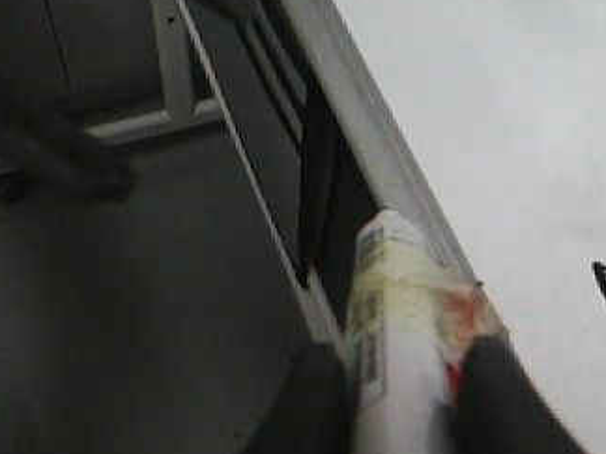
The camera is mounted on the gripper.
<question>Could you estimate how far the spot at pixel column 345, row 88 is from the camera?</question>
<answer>340 mm</answer>
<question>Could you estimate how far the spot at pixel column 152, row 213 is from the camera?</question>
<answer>1341 mm</answer>
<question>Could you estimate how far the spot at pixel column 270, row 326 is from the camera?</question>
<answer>1262 mm</answer>
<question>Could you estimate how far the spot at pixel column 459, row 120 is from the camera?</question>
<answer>303 mm</answer>
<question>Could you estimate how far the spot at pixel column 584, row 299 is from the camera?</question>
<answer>264 mm</answer>
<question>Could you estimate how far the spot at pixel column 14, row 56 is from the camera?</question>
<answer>1189 mm</answer>
